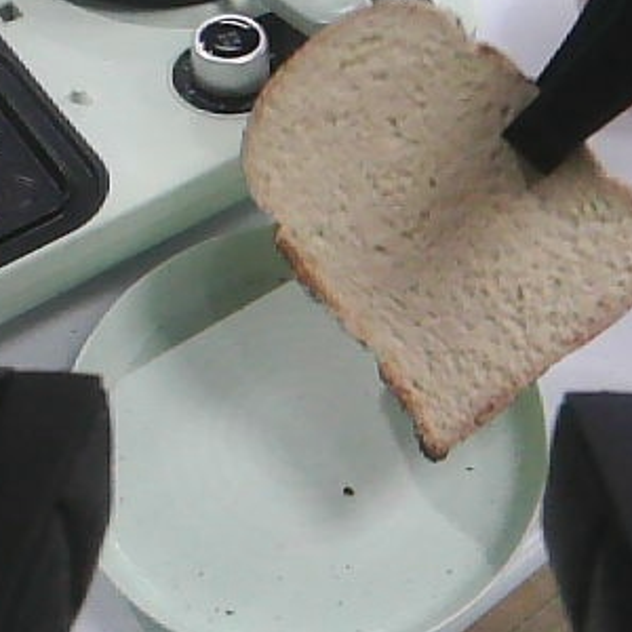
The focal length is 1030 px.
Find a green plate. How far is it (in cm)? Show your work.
Position in the image: (285, 525)
Endpoints: (86, 348), (482, 588)
Size in pixels = √((482 − 86)² + (588 − 348)²) = 463 px
True size ≈ 17.5 cm
Depth = focal length × true size ÷ size in pixels = 1030 × 17.5 ÷ 463 = 38.9 cm
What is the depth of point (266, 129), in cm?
34.1
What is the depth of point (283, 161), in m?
0.339
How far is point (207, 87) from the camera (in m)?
0.441
